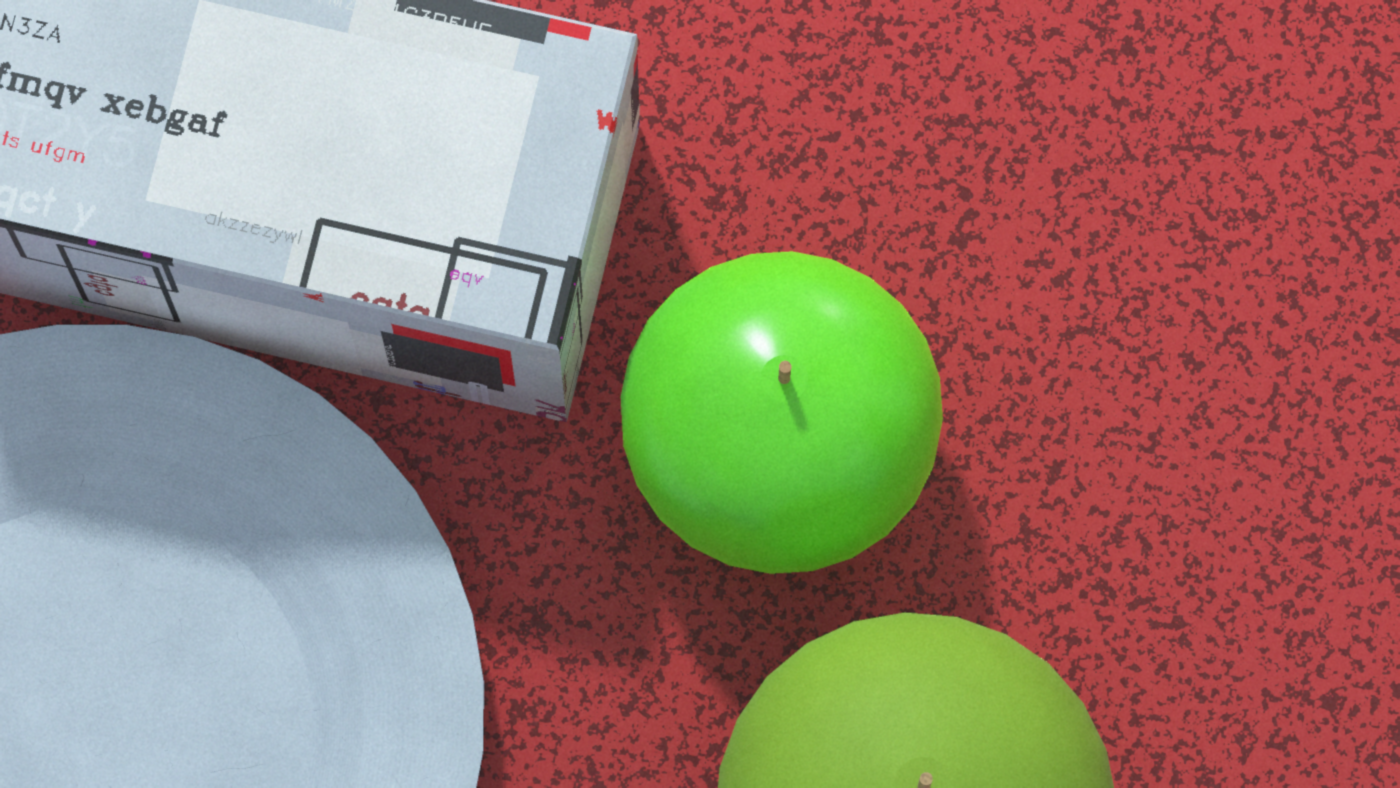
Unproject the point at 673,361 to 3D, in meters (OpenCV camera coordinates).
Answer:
(-0.005, -0.007, 1.011)

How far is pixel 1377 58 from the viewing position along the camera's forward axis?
1083 mm

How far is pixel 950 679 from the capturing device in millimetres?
981

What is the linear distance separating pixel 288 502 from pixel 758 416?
11.1 centimetres

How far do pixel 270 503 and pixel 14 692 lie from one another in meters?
0.067

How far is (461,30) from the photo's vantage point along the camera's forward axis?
1.013m

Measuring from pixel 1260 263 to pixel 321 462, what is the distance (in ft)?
0.680

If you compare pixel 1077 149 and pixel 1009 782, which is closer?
pixel 1009 782

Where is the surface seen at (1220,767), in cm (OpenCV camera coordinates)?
(11.0, 7.9, 104.7)

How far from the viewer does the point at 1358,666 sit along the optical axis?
41.43 inches

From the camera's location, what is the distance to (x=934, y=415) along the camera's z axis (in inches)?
40.19

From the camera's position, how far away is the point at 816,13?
1.085 m

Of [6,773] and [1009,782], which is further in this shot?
[6,773]

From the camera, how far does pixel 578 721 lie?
104.9 cm

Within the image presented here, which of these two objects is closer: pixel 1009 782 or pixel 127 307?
pixel 1009 782

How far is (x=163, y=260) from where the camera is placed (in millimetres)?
1003

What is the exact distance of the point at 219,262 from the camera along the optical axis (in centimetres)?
100.2

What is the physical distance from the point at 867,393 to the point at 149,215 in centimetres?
15.0

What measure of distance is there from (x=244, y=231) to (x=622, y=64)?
0.276ft

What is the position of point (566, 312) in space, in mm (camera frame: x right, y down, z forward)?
(-27, -16, 1000)

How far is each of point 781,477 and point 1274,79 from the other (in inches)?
6.27
